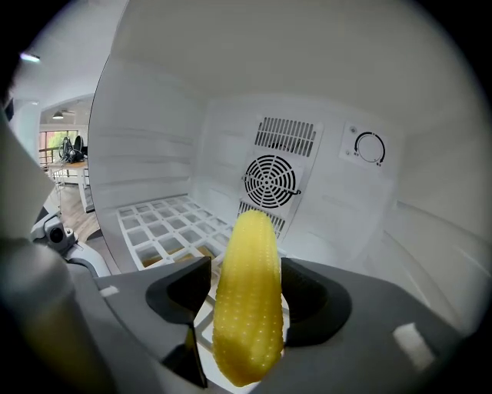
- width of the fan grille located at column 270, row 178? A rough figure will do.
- Around 0.08 metres.
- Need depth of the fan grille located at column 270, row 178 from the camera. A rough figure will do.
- Around 0.17 metres.
